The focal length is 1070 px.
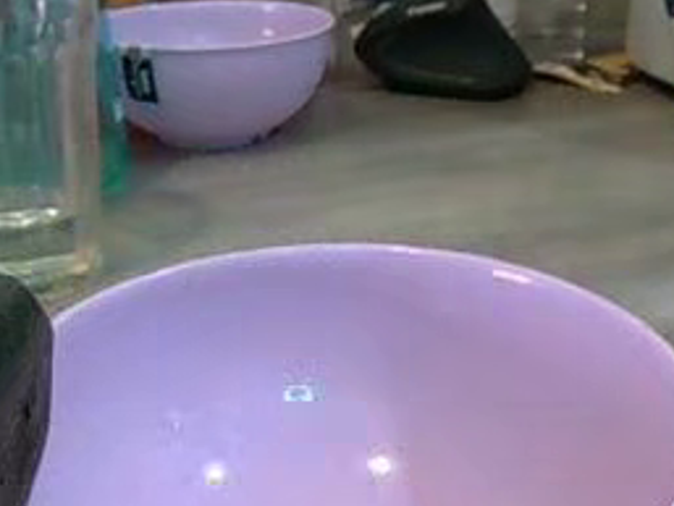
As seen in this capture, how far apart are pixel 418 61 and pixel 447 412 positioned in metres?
0.419

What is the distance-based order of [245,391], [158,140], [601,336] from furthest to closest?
[158,140], [245,391], [601,336]

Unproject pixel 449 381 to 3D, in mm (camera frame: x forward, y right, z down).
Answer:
(257, 27, 31)

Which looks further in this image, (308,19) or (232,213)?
(308,19)

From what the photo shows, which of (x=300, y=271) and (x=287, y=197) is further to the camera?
(x=287, y=197)

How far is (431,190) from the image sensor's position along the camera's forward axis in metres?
0.497

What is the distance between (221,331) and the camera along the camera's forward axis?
26.2cm

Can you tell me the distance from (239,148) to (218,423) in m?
0.321

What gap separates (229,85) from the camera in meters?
0.522

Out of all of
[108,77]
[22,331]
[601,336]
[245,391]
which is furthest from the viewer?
[108,77]

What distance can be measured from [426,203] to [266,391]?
0.234m

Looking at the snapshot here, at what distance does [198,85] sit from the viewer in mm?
518

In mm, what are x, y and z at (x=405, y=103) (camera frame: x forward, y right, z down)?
(641, 40, -90)

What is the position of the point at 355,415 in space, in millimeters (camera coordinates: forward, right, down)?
(263, 4, 40)

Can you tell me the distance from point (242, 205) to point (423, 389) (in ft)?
0.776

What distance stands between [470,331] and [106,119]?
26.2 cm

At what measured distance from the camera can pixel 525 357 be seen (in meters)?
0.245

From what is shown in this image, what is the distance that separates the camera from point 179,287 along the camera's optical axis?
0.850ft

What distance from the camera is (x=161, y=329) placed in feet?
0.833

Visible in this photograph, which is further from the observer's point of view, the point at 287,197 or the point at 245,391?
the point at 287,197

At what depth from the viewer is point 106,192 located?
1.576ft

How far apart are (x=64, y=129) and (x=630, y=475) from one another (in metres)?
0.252

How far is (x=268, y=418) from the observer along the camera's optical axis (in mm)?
260
